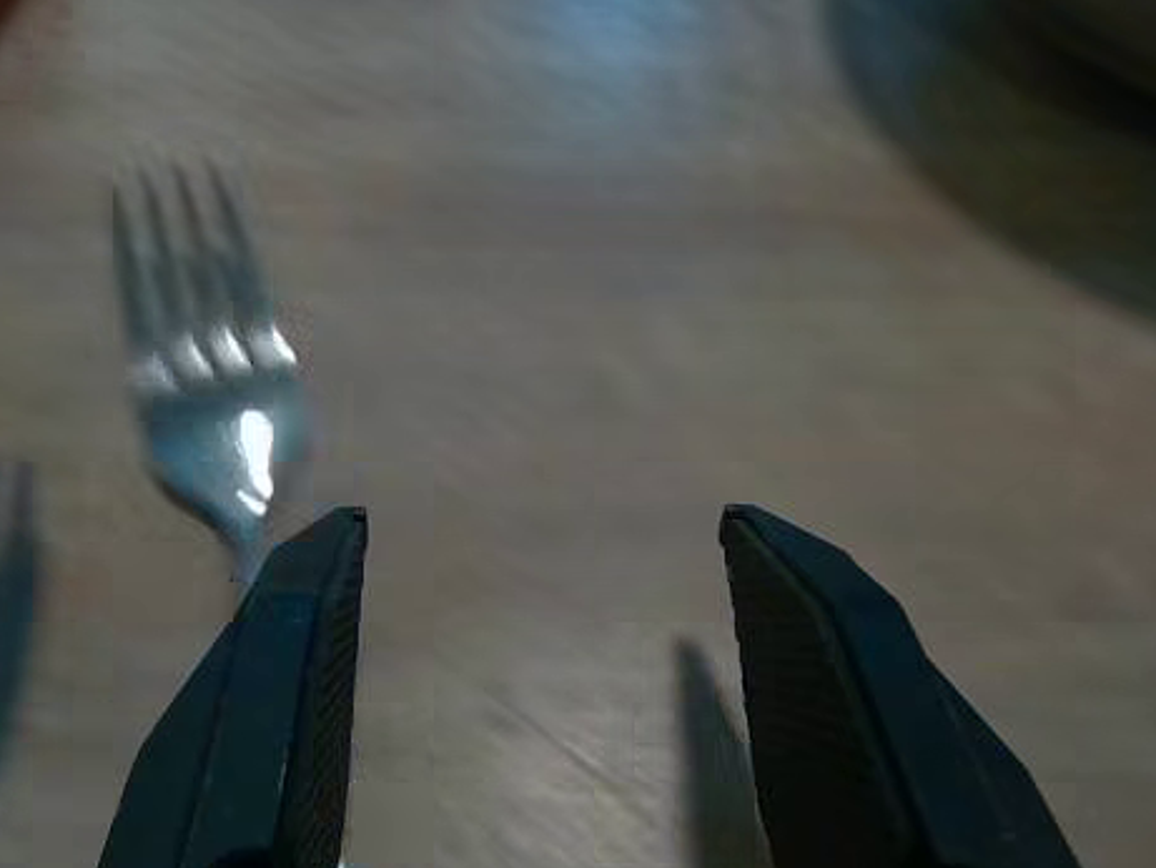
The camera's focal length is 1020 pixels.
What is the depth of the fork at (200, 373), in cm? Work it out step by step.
Physical span: about 2.3 cm
Edge pixels: (132, 389), (293, 353)
Span in the image = sqrt((293 - 132)^2 + (389 - 353)^2) = 165 px
Depth = focal length * physical span / span in the image = 1020 * 2.3 / 165 = 14.2 cm
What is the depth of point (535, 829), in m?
0.11
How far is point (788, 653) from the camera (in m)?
0.09
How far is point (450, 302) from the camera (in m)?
0.15
